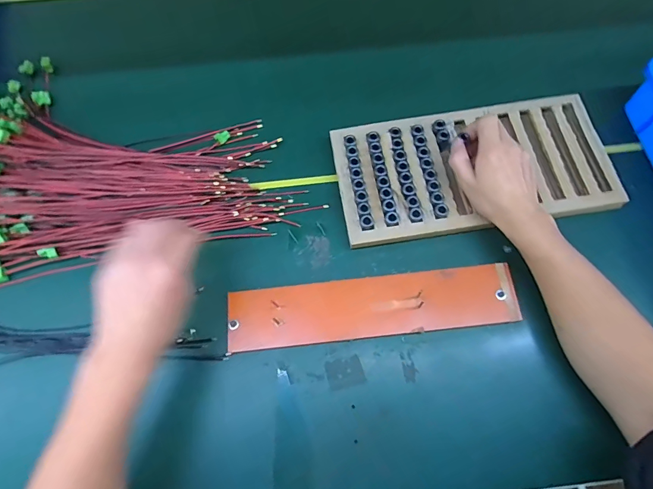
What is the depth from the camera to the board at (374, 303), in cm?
45.5
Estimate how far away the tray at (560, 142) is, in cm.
49.2
